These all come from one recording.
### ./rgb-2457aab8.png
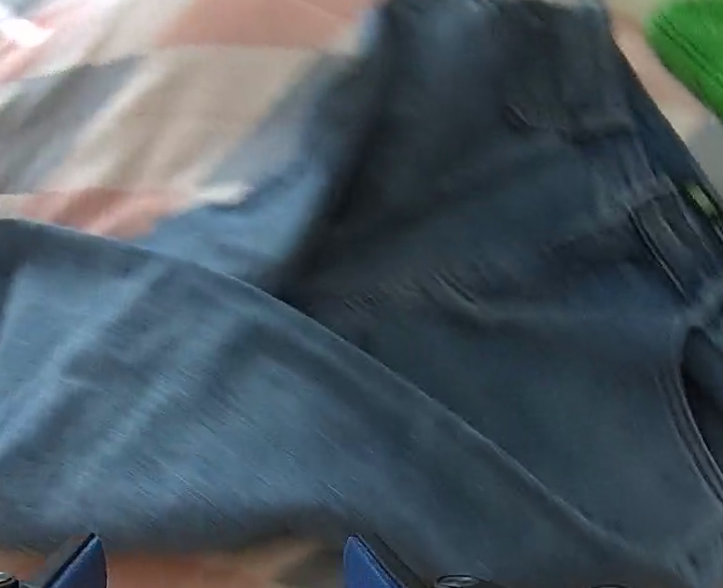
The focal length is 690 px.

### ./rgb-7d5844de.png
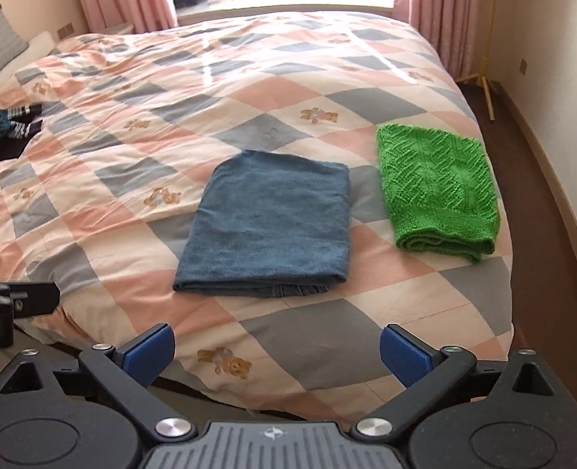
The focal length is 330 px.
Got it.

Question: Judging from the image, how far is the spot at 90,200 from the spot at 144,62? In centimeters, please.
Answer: Around 80.6 cm, point to point.

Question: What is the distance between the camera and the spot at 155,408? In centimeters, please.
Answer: Approximately 5.9 cm.

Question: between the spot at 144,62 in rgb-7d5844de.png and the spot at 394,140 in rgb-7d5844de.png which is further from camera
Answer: The spot at 144,62 in rgb-7d5844de.png is the farther one.

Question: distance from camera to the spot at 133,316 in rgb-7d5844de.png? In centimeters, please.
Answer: I'd say 44.8 cm.

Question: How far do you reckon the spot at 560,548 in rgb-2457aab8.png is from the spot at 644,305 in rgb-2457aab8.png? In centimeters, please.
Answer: Roughly 12.4 cm.

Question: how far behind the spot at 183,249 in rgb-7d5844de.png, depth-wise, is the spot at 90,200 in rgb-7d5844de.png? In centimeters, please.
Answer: Looks like 10.6 cm.

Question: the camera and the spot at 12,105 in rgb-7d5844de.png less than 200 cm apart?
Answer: Yes.

